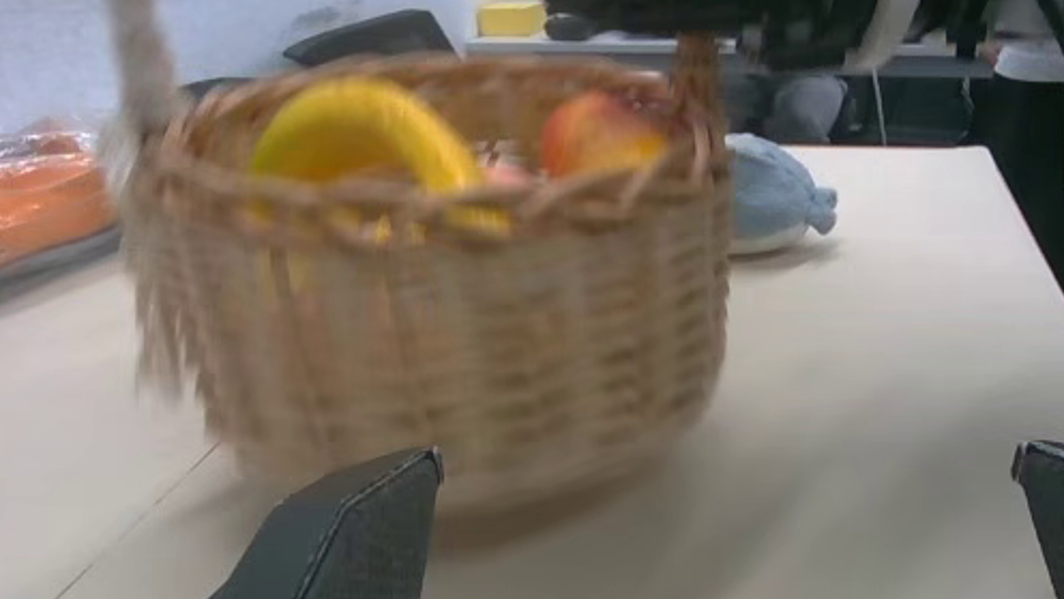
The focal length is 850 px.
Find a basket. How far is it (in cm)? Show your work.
Pixel: (550, 353)
Edge pixels: (127, 167), (723, 320)
Size in pixels = √((723 − 127)² + (320 − 167)²) = 615 px
Physical size ≈ 18.0 cm
Distance from the camera = focal length × physical size / size in pixels = 850 × 18.0 / 615 = 24.9 cm
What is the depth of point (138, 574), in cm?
29.6
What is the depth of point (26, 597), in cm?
28.6
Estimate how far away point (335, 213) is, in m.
0.206
